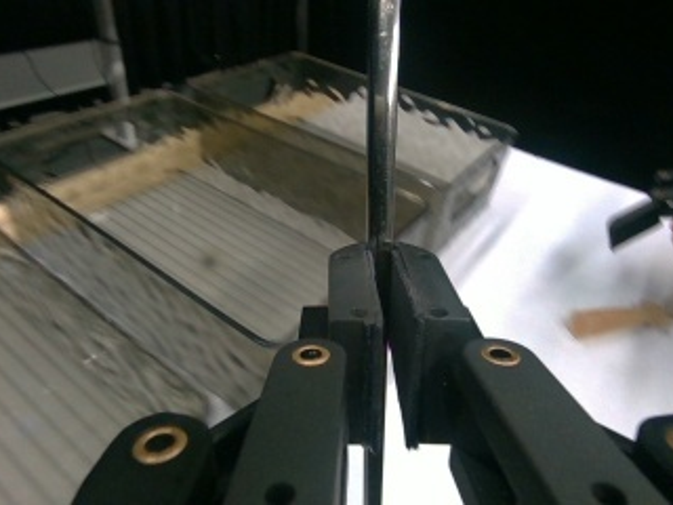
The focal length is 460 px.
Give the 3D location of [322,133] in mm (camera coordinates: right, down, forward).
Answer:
(-16, -137, 527)

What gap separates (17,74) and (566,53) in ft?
5.084

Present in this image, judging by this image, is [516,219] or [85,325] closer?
[85,325]

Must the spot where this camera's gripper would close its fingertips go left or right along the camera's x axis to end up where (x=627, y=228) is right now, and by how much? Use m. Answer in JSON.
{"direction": "right", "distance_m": 0.201}

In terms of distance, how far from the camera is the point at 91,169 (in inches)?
14.32

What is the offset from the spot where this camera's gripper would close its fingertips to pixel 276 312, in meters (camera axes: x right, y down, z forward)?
(-0.051, 0.033, 0.195)

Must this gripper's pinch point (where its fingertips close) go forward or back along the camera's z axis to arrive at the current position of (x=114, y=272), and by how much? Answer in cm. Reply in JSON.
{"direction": "forward", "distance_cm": 13.9}

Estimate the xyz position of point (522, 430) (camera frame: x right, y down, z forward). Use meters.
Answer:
(0.022, 0.021, 0.054)

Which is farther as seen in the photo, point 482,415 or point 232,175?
point 232,175

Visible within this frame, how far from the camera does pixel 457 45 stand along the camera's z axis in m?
0.820

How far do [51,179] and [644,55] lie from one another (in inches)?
30.83

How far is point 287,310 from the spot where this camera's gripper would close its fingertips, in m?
0.204

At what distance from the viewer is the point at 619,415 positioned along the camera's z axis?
0.277 meters

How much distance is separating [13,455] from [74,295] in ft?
0.280

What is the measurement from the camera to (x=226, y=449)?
0.210 ft

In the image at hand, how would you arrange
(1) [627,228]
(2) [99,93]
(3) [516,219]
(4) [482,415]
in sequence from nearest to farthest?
(4) [482,415]
(1) [627,228]
(3) [516,219]
(2) [99,93]

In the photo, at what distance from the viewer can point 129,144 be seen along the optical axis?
0.383 meters

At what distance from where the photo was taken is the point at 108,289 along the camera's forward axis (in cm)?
27.3

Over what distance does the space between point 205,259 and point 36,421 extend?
14.6cm

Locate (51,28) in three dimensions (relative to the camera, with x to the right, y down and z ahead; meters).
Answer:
(-0.981, -0.771, 1.561)

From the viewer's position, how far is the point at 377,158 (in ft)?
0.373

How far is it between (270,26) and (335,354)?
276.7cm

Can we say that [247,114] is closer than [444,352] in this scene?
No

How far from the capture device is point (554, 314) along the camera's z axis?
338 mm

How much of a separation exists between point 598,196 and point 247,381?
0.430 meters

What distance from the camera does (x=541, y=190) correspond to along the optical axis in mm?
478

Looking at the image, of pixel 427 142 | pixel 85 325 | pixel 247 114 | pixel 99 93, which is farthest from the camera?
pixel 99 93
